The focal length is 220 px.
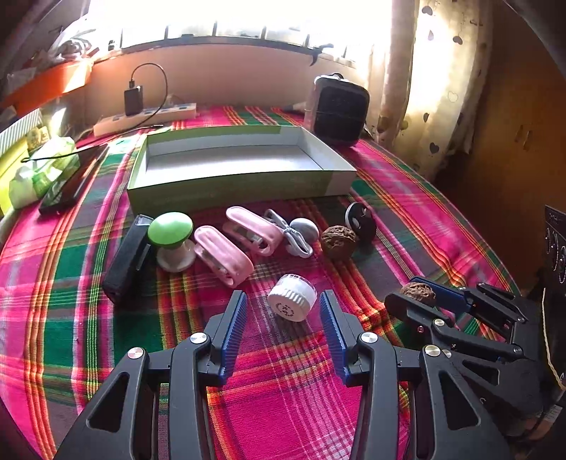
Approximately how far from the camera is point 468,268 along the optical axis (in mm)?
205

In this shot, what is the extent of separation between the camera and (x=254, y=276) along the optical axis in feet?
0.51

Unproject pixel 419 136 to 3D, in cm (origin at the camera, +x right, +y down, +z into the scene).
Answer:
(58.0, -44.3, 71.7)

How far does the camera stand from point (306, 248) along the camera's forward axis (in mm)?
157

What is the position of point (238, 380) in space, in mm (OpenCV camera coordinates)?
(-25, 80, 103)

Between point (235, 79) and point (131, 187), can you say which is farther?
point (235, 79)

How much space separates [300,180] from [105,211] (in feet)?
0.69

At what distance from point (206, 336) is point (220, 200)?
0.463 feet

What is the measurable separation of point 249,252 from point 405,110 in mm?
682

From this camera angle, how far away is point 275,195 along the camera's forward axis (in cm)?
21.7

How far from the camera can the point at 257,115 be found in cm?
47.2

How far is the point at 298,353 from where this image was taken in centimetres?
12.2

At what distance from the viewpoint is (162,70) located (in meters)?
0.39

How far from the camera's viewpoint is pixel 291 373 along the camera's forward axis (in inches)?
4.39

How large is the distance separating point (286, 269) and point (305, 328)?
1.95 inches

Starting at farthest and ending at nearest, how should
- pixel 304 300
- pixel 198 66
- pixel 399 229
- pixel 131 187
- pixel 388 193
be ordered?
pixel 198 66 > pixel 388 193 > pixel 399 229 > pixel 131 187 > pixel 304 300

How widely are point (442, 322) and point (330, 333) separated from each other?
0.08 metres

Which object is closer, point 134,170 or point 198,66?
point 134,170

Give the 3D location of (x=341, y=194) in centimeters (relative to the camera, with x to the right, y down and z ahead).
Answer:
(7.2, -5.6, 25.5)

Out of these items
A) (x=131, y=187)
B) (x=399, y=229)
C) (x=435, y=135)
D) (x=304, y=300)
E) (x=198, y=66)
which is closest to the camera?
(x=304, y=300)

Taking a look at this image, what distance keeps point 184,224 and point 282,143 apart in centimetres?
24.8

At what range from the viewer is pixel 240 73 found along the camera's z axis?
0.48 meters

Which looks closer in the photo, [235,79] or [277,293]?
[277,293]
